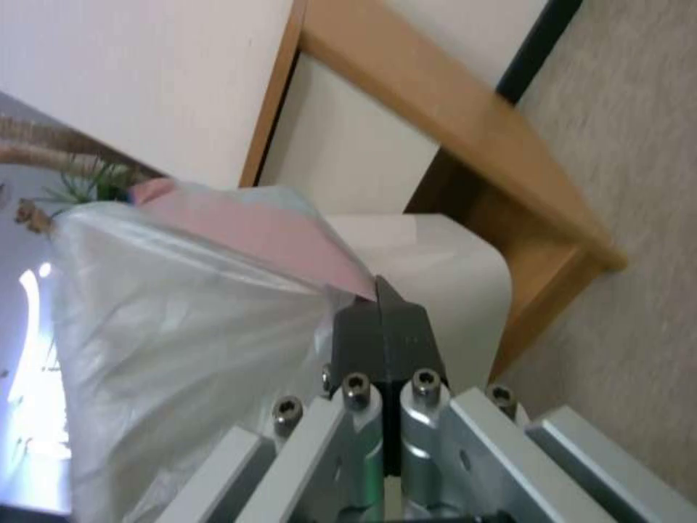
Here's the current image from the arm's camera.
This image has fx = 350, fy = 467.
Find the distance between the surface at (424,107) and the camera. 36.6 cm
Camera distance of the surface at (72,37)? 60.7 cm
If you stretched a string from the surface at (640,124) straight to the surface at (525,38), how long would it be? 27.0 cm
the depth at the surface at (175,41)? 61.9 cm
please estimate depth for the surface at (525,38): 66.5 cm
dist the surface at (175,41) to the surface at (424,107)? 49.0 cm
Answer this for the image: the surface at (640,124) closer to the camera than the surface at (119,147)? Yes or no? Yes
